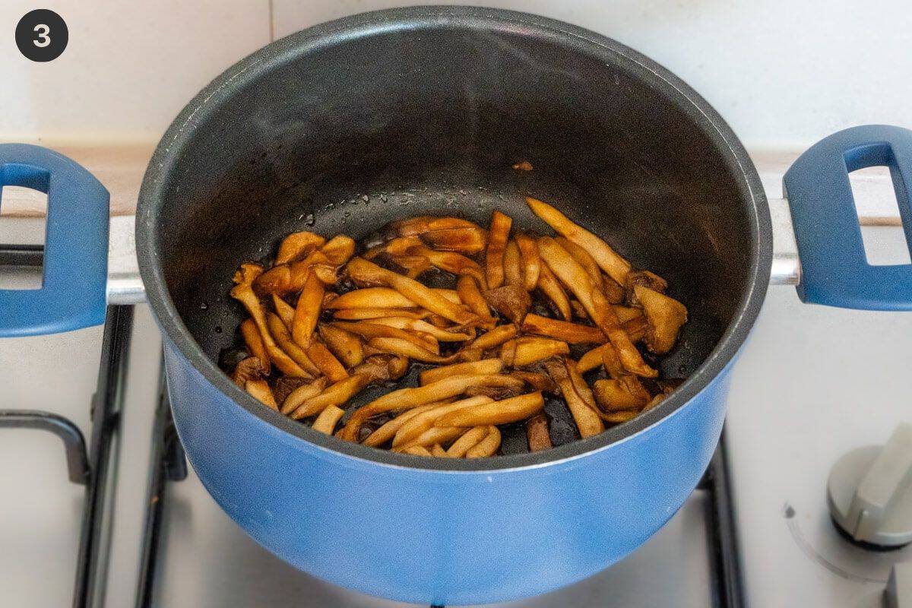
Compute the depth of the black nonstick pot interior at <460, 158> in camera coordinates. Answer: About 70.9 centimetres
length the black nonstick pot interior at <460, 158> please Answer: About 23.2 centimetres
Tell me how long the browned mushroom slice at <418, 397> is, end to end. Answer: About 6.6 centimetres
